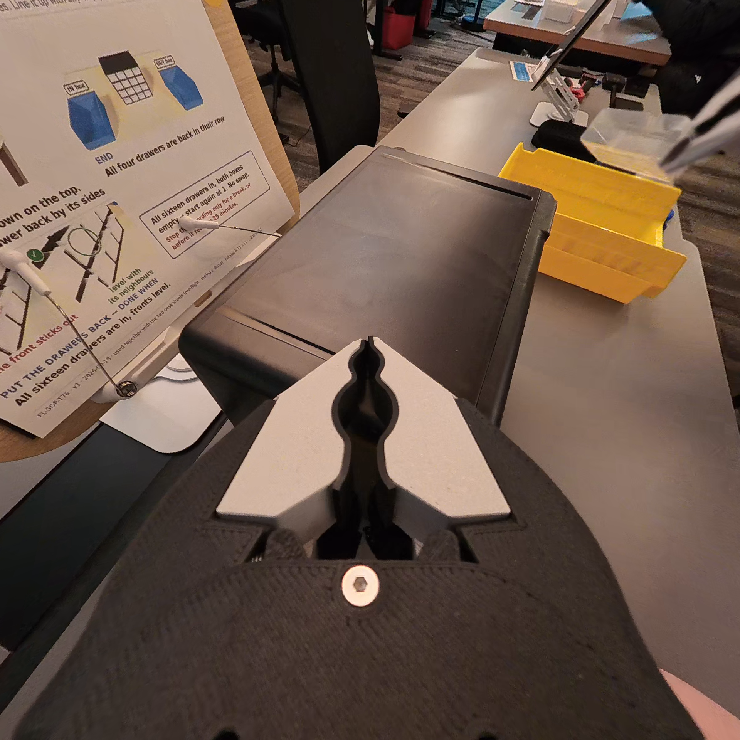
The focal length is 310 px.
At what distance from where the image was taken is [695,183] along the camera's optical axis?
2355 millimetres

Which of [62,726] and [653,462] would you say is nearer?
[62,726]

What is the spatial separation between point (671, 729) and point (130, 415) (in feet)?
1.41

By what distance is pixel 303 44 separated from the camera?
69.6 cm

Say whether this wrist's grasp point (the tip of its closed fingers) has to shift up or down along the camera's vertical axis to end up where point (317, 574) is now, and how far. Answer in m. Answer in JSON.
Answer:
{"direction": "down", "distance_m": 0.048}

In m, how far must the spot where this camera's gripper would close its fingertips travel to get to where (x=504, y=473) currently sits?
0.09

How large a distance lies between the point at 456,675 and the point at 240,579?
3.5 cm

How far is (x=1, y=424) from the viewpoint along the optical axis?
17.7 cm

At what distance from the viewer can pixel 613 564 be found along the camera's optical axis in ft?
1.00

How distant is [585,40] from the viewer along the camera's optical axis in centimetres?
126.0

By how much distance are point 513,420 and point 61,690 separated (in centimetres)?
40.3

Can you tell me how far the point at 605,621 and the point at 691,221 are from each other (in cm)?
307.6

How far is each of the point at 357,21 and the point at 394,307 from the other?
3.876 feet

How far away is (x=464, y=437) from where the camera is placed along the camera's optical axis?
82mm

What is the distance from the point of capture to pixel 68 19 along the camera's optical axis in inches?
6.75

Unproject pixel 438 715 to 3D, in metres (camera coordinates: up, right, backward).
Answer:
(-0.043, 0.008, -0.038)

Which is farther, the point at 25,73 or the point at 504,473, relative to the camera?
the point at 25,73

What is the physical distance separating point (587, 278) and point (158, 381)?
64.1 cm

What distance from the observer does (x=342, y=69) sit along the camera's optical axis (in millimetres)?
840

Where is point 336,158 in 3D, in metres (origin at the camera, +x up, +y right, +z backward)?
(0.594, -0.094, -0.874)

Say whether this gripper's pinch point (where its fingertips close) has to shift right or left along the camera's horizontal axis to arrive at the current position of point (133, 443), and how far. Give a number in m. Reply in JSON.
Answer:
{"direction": "left", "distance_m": 0.252}

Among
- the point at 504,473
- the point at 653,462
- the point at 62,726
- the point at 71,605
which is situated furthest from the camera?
the point at 653,462

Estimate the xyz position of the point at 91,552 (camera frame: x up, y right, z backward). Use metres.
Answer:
(-0.163, -0.249, -0.278)

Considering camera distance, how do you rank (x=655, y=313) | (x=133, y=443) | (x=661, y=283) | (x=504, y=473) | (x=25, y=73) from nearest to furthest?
(x=504, y=473), (x=25, y=73), (x=133, y=443), (x=661, y=283), (x=655, y=313)

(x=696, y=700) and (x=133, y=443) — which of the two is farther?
(x=133, y=443)

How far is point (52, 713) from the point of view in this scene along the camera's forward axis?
1.63 inches

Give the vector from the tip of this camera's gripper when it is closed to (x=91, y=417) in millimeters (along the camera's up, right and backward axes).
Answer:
(-48, -194, -65)
